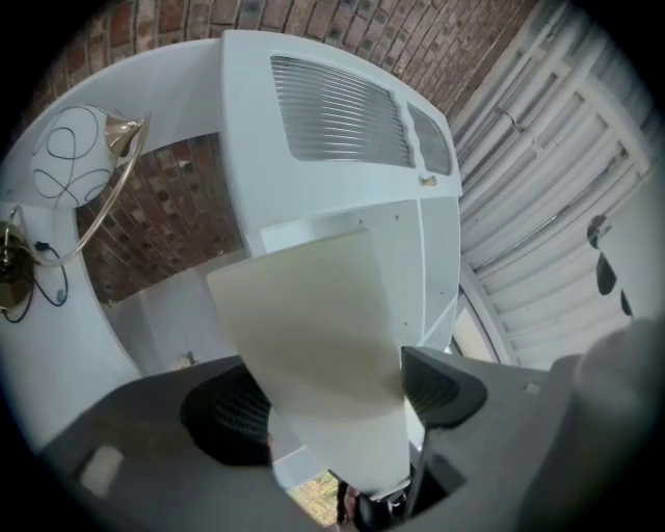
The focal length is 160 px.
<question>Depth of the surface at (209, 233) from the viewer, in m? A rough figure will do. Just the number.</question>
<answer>0.56</answer>
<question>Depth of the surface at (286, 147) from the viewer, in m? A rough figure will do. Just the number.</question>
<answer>0.12</answer>
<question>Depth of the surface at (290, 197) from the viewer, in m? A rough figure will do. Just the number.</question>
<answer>0.13</answer>
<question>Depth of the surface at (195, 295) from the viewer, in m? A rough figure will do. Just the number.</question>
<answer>0.62</answer>
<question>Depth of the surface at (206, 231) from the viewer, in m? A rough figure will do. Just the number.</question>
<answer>0.55</answer>
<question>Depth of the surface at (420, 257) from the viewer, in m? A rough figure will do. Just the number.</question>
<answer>0.32</answer>
